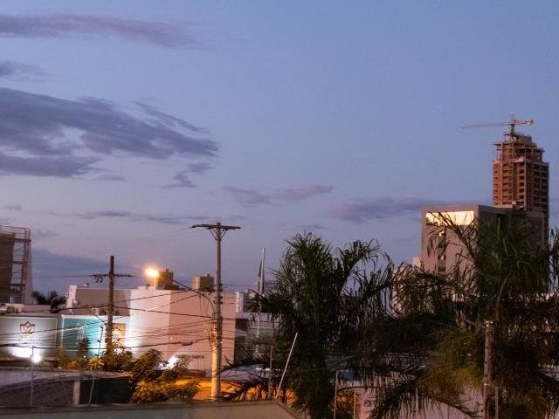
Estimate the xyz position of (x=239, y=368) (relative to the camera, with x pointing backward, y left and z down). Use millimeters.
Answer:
(-22578, 888, 3563)

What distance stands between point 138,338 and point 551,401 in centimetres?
5614

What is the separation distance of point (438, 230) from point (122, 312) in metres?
61.8

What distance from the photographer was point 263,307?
20.6m

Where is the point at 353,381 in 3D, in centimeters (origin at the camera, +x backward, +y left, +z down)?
(-2081, -152, 354)

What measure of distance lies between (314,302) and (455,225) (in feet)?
10.5

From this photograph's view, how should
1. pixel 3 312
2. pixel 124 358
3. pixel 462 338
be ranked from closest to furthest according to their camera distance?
pixel 462 338, pixel 124 358, pixel 3 312

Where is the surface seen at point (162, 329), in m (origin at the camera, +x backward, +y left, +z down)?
(-72.12, 8.33, 8.58)

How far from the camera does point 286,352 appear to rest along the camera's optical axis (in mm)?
20703

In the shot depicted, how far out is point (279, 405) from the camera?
1889 centimetres

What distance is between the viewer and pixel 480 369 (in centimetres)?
1847

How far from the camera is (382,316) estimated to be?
2031 cm

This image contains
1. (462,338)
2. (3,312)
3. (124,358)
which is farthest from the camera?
(3,312)

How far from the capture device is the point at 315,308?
66.8 ft

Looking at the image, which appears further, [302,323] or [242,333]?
[242,333]

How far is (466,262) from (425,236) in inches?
80.5

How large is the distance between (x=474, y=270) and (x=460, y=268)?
378 mm

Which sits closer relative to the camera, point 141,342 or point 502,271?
point 502,271

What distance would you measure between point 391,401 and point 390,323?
5.00 feet

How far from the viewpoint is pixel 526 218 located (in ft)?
66.8

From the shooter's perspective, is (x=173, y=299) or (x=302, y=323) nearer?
(x=302, y=323)

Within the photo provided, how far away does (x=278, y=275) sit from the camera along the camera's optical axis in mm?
20844

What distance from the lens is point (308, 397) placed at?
2014cm
